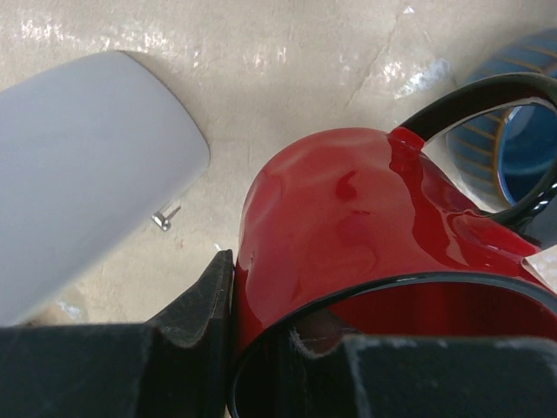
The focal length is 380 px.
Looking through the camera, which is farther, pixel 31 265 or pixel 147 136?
pixel 147 136

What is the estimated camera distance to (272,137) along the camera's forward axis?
218mm

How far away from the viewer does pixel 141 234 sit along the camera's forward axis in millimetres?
252

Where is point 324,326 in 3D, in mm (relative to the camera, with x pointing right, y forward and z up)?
(9, 77, -24)

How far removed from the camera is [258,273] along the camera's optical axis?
0.304ft

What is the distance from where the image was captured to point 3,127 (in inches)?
4.89

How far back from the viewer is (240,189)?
0.23 meters

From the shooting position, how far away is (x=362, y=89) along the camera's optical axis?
20.5cm

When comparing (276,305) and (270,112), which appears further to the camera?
(270,112)

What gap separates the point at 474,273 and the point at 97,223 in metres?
0.12

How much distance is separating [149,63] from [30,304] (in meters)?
0.15

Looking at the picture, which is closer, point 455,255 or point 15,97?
point 455,255

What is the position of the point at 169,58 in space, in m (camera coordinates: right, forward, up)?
(-0.060, 0.203, 0.082)

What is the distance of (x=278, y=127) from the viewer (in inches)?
8.50

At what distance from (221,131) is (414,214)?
153 mm

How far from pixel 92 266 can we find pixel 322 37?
6.07 inches

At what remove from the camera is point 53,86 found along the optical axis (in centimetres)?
14.7

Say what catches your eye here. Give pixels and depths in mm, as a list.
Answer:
- blue mug (526,139): 208 mm
- red mug (365,218): 88 mm
